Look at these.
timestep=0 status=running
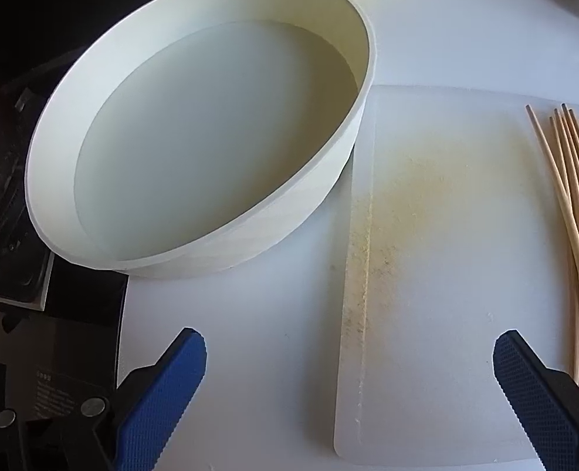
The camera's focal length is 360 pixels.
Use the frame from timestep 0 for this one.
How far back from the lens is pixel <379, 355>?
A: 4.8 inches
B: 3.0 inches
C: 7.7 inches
C
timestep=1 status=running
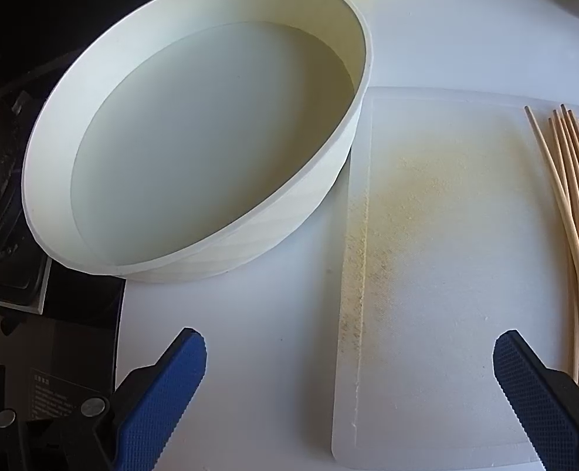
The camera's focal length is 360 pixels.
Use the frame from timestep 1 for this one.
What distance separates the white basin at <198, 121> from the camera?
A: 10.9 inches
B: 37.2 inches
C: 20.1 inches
A
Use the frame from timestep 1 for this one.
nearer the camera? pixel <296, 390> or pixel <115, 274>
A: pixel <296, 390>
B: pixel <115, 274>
B
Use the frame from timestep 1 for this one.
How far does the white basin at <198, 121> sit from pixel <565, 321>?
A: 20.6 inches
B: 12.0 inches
B
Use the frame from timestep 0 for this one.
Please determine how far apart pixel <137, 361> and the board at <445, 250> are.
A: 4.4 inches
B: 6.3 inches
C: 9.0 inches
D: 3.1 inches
C
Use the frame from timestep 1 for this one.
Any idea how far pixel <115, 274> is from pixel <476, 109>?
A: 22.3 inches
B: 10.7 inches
B
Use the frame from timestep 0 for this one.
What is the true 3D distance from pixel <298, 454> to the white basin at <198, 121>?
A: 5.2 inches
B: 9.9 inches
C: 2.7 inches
B
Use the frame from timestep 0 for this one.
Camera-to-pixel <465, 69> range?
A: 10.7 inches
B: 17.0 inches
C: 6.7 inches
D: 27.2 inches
A
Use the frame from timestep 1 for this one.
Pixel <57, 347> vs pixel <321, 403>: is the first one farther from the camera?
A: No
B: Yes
B
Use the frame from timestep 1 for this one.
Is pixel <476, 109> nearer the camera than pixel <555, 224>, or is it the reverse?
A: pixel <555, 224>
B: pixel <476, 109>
A
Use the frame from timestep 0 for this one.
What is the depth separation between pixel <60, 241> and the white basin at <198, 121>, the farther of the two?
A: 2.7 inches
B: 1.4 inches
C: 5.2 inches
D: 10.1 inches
A
